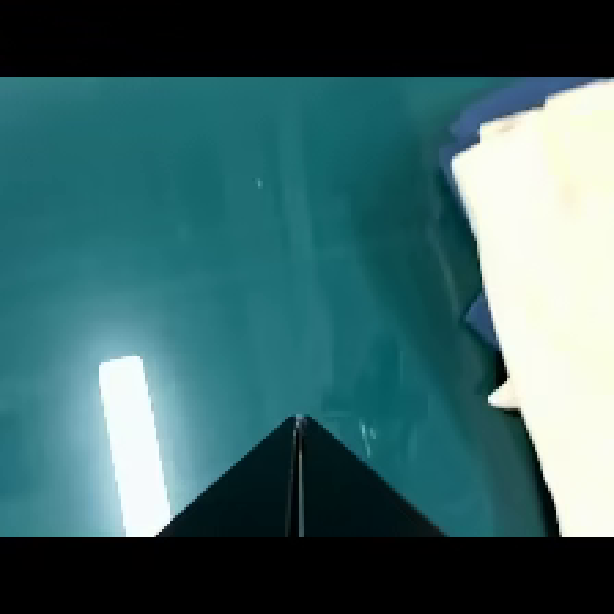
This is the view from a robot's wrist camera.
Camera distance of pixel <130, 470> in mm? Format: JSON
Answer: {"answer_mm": 403}
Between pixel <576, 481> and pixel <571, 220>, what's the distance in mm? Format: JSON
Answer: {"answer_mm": 153}
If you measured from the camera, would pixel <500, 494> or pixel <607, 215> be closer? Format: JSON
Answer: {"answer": "pixel <607, 215>"}
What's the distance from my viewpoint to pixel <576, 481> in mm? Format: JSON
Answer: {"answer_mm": 374}
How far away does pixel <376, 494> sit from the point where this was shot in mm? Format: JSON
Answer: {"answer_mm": 118}
